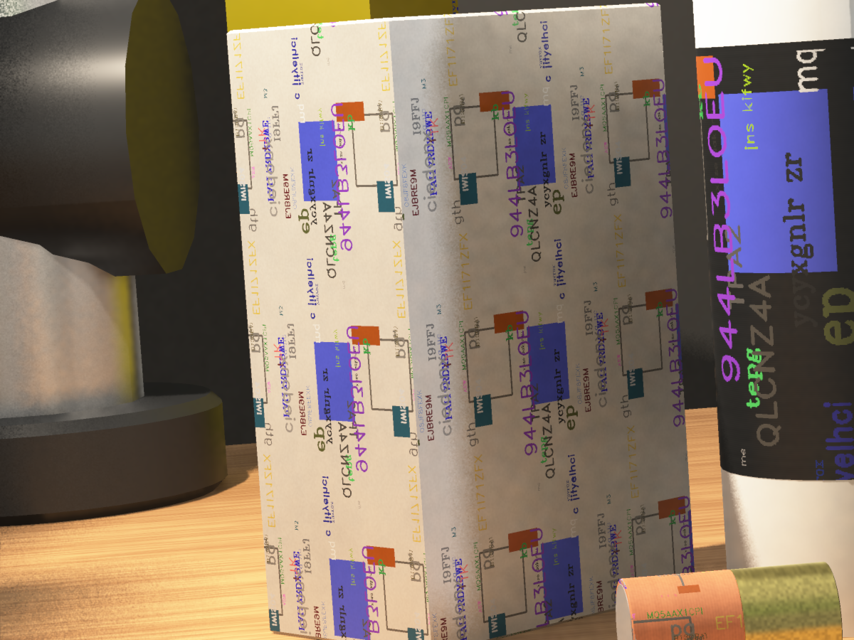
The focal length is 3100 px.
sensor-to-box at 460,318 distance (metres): 0.796
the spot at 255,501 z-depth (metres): 1.093
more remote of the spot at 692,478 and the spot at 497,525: spot at 692,478
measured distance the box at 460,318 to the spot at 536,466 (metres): 0.048
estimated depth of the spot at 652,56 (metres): 0.843
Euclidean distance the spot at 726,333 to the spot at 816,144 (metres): 0.058
